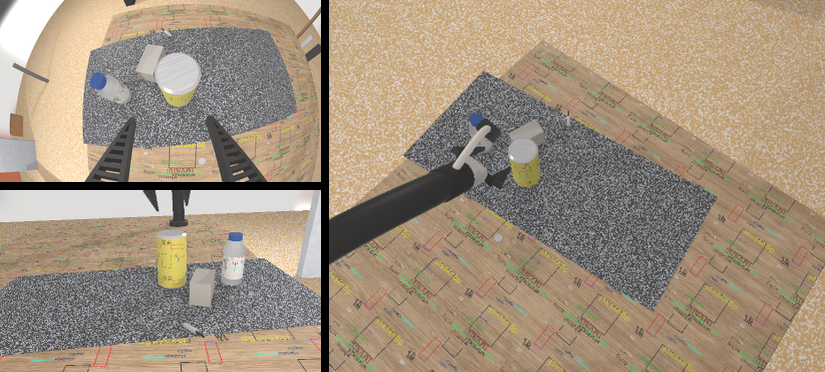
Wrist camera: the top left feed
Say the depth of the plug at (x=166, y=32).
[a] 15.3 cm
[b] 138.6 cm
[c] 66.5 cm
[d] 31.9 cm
d
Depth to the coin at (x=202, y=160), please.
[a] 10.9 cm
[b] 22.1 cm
b
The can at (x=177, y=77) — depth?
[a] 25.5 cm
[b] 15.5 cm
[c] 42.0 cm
b
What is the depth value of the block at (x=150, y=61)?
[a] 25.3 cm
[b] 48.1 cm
a
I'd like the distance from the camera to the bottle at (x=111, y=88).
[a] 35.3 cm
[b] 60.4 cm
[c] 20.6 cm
c
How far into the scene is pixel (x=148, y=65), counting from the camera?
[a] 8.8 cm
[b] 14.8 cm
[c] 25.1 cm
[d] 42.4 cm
c
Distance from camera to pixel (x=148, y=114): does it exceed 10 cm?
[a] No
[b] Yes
b
